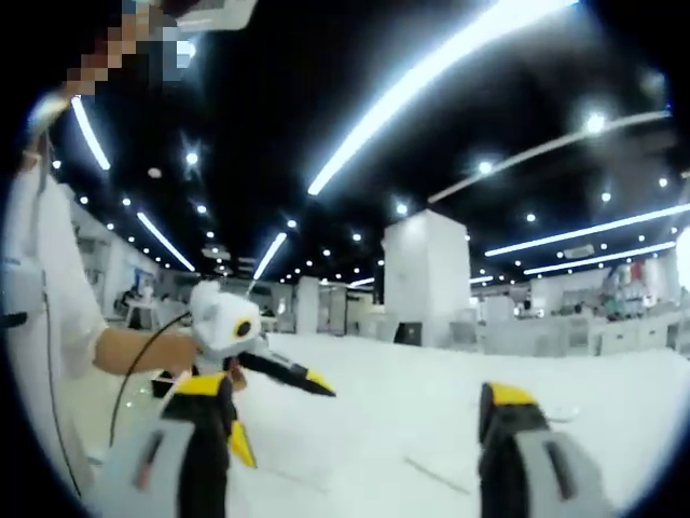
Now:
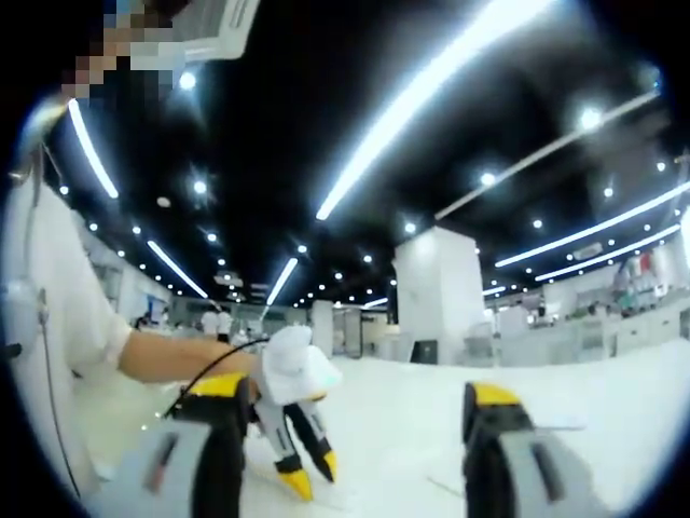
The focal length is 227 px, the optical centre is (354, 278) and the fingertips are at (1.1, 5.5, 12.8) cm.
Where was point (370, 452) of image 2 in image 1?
[351, 434]
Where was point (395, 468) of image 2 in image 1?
[376, 452]
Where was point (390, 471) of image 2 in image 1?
[372, 454]
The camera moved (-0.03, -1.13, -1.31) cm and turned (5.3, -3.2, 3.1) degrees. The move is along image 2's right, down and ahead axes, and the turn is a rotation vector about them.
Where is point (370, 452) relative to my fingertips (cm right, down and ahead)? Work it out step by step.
Same point in image 1: (351, 434)
Lens distortion: too large to triangulate
Depth by eye: about 28.1 cm
Right of the camera: about 2.6 cm
Down from the camera: about 27.6 cm
From the fingertips = (right, down, depth) - fingertips = (2.6, 27.6, 28.1) - (1.1, 5.5, 12.8) = (1.5, 22.1, 15.3) cm
Between the fingers? no
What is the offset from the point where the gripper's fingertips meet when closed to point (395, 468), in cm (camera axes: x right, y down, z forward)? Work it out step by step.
Same point in image 1: (376, 452)
Lens distortion: too large to triangulate
Depth by eye: about 22.6 cm
Right of the camera: about 5.6 cm
Down from the camera: about 26.1 cm
From the fingertips = (right, down, depth) - fingertips = (5.6, 26.1, 22.6) - (1.1, 5.5, 12.8) = (4.5, 20.6, 9.8) cm
Between the fingers? no
